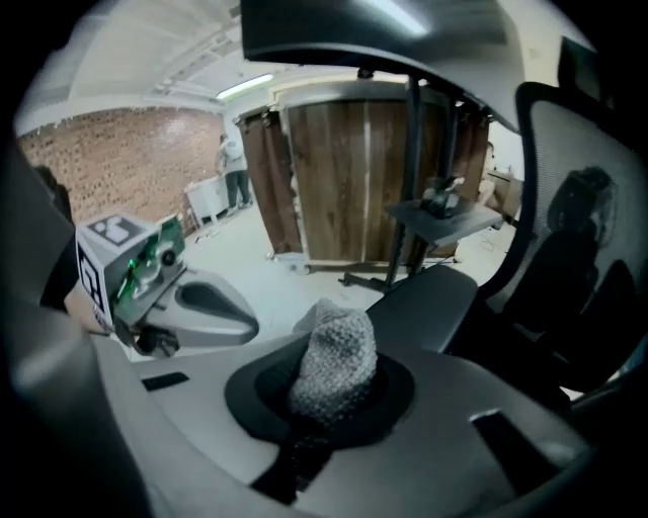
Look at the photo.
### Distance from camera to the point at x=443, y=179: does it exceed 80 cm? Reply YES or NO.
NO

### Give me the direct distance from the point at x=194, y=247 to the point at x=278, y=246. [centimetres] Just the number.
181.6

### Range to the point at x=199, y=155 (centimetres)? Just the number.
257.3

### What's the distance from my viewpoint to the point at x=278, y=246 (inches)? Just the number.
40.9

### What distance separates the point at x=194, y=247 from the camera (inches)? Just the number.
73.3

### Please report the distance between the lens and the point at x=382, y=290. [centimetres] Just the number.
79.6

